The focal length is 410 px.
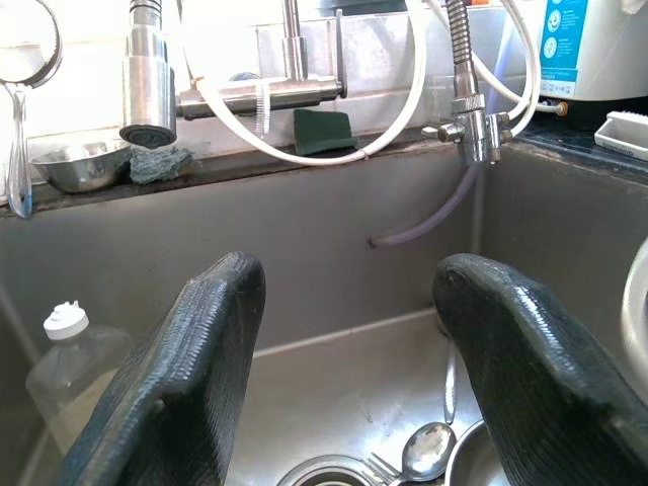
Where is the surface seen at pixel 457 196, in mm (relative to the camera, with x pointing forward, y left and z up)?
(455, -150, 43)

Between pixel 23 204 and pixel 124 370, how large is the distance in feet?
1.229

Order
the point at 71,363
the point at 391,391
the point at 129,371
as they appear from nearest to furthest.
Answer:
the point at 129,371
the point at 71,363
the point at 391,391

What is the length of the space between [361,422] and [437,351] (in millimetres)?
125

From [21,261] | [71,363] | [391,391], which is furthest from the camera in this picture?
[391,391]

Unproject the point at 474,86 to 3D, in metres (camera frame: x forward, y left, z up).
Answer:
(0.302, -0.113, 0.111)

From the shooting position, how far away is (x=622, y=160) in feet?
1.021

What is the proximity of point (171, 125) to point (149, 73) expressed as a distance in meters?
0.023

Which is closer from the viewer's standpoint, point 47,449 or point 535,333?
point 535,333

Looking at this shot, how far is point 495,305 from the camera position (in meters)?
0.074

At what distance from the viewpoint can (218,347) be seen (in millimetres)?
64

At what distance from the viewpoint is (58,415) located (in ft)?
1.004

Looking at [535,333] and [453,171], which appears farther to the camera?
[453,171]

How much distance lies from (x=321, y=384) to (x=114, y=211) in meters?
0.271

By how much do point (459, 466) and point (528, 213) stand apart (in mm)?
241

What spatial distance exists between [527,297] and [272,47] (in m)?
0.402

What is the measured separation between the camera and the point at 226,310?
0.069 meters

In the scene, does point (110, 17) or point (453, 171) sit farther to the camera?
point (453, 171)

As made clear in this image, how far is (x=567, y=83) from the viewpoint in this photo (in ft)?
1.325

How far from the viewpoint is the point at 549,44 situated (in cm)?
42.2

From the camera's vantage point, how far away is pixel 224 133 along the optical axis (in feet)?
1.414

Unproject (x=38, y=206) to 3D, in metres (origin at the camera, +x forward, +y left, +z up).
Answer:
(0.358, 0.251, 0.025)

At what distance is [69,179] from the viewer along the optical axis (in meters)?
0.355
